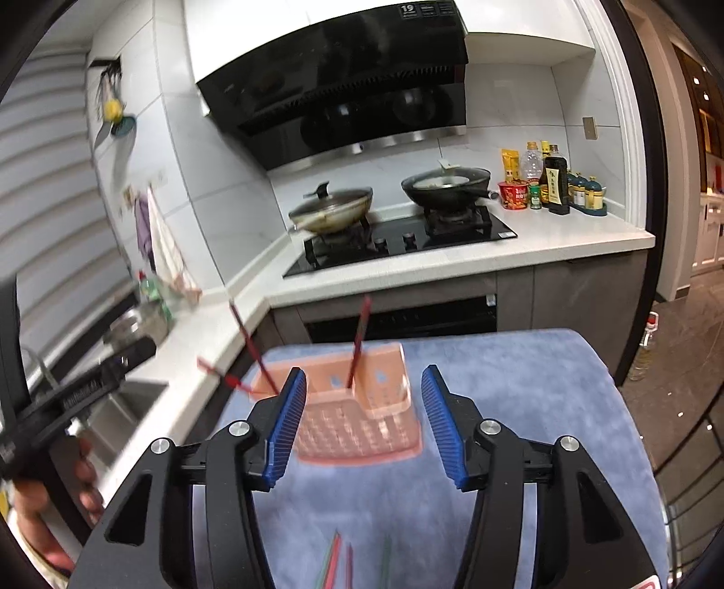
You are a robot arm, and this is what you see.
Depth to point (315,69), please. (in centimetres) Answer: 65 cm
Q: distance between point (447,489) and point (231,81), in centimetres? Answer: 116 cm
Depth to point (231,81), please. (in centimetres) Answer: 64 cm
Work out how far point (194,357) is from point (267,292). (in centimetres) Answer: 31 cm
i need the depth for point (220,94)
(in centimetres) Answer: 67 cm
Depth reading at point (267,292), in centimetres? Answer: 83 cm
